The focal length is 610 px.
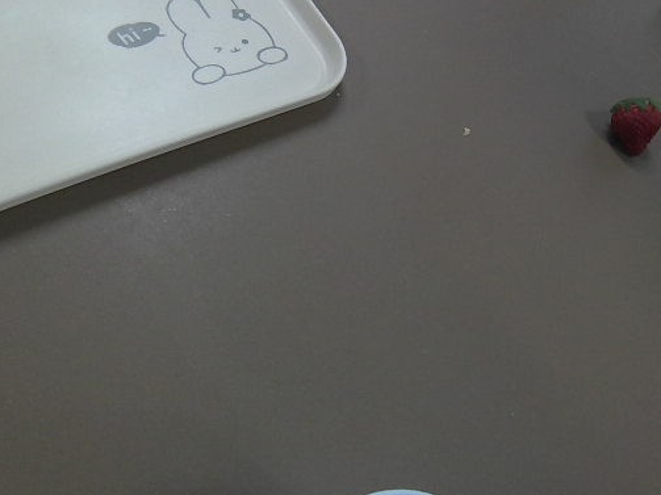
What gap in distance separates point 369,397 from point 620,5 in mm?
398

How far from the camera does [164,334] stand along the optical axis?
0.270 m

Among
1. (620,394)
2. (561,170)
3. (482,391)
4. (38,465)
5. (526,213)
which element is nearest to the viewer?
(38,465)

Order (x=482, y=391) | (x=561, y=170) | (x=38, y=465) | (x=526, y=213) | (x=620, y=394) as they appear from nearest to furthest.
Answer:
(x=38, y=465), (x=482, y=391), (x=620, y=394), (x=526, y=213), (x=561, y=170)

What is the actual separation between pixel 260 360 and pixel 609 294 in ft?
0.679

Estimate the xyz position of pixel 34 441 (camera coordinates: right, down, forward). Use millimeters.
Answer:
(-114, 75, 239)

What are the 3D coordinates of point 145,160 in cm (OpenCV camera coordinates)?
(-9.1, -4.3, 30.7)

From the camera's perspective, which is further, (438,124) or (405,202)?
(438,124)

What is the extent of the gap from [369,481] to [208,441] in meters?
0.072

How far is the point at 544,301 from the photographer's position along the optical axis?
1.092 feet

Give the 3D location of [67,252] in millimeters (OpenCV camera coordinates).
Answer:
(-116, 2, 276)

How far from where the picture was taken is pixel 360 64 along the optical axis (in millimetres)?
376

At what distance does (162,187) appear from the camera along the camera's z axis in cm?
30.3

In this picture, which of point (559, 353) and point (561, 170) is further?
point (561, 170)

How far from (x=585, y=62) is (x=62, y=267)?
375 mm

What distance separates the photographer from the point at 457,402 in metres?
0.292

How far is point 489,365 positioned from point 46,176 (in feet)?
0.759

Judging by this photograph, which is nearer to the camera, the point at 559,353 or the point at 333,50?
the point at 559,353

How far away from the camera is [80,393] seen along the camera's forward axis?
0.823 feet

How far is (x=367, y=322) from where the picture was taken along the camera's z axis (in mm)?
299

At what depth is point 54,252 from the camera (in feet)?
0.899

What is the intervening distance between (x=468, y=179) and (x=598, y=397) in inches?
5.51

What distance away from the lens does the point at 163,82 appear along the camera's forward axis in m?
0.329
